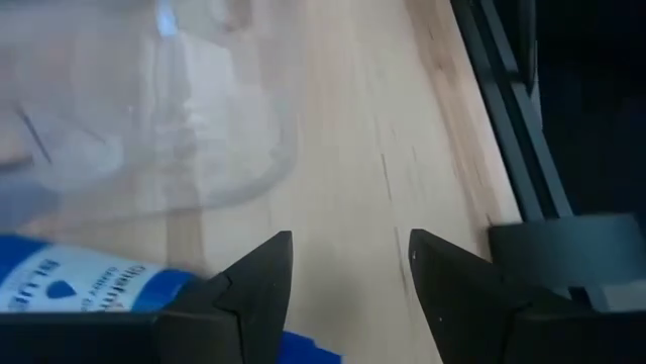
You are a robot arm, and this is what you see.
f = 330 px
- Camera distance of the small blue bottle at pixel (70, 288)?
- About 3.6 in
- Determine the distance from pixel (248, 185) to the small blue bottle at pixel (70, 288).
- About 2.7 in
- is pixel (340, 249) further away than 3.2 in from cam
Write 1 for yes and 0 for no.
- 1
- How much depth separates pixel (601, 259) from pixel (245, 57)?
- About 1.4 in
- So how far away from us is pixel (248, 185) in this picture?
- About 5.4 in
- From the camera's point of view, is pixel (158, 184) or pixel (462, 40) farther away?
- Pixel (462, 40)
